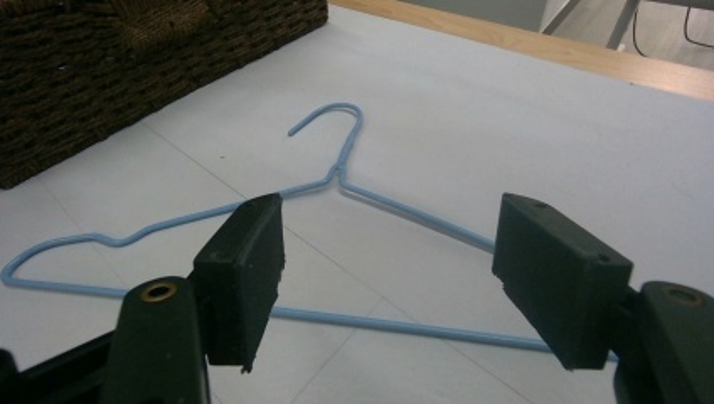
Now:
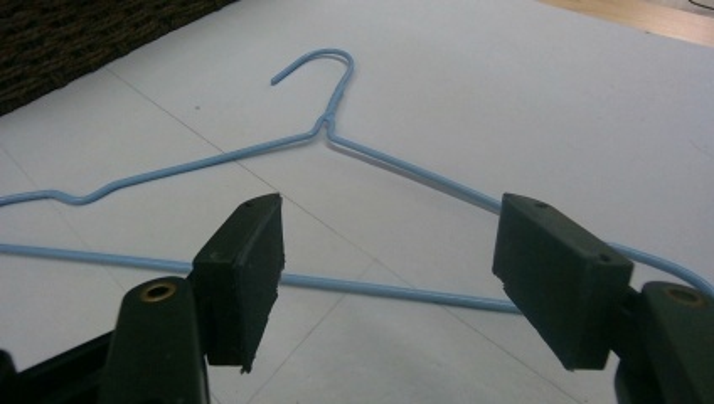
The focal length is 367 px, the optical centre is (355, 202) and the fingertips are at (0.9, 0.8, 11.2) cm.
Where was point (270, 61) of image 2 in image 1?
[287, 114]
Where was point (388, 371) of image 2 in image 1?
[395, 400]
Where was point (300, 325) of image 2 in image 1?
[315, 357]
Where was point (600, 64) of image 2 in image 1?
[588, 114]
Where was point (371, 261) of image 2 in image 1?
[379, 299]
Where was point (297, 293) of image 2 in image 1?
[311, 328]
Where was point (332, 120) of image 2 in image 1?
[343, 169]
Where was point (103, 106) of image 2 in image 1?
[139, 157]
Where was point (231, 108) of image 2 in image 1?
[252, 158]
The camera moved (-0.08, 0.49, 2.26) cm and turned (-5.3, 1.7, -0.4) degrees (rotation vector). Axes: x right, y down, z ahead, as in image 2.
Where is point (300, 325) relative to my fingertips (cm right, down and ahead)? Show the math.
In image 1: (315, 357)
Lens distortion: small
Corrected for the turn = (315, 357) rotated by (5.3, -1.7, 0.4) degrees = (305, 319)
Disparity in y = 319 - 325 = -6 px, too small to triangulate
Depth by eye ≈ 16.8 cm
Right of the camera = (x - centre x) × depth / focal length = (300 - 355) × 16.8 / 367 = -2.5 cm
Down from the camera = (y - centre y) × depth / focal length = (325 - 202) × 16.8 / 367 = 5.6 cm
Offset = (right, down, depth) - fingertips = (-2.5, 5.6, 16.8) - (0.9, 0.8, 11.2) = (-3.4, 4.8, 5.6) cm
Between the fingers? no
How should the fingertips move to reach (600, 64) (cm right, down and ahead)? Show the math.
In image 1: (588, 114)
Lens distortion: small
Corrected for the turn = (588, 114) rotated by (5.3, -1.7, 0.4) degrees = (580, 81)
Disparity in x = 580 - 600 = -20 px
Pixels from centre = 580 - 355 = 225 px
Depth = (focal length × move right - pixels from centre × move ahead) / disparity = (367 × (-0.08) - 225 × 2.26) / (-20) = (-29.36 - 508.5) / (-20) = -537.86 / (-20) = 26.9 cm
Right of the camera ≈ 18.2 cm
Down from the camera ≈ -10.2 cm
Offset = (right, down, depth) - fingertips = (18.2, -10.2, 26.9) - (0.9, 0.8, 11.2) = (17.3, -11.0, 15.7) cm
Between the fingers? no
